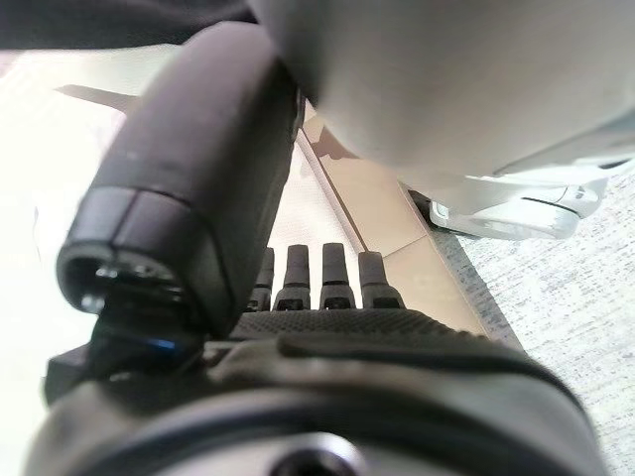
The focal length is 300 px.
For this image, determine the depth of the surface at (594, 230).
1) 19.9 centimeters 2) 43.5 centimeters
2)
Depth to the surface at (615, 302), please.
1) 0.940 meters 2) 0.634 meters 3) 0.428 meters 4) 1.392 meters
3)
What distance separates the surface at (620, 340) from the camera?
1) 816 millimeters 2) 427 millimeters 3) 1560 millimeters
2)
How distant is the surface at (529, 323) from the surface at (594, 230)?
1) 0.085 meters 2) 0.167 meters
2)
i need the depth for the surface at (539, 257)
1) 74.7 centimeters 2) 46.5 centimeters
2)
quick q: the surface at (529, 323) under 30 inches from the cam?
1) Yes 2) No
1)
